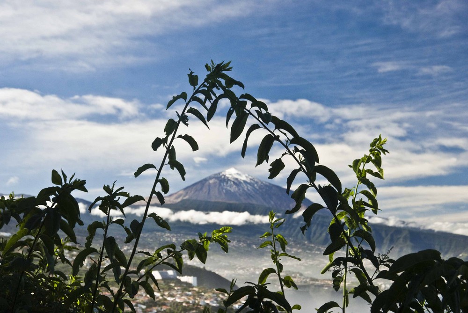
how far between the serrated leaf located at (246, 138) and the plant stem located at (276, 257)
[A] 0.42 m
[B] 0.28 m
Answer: B
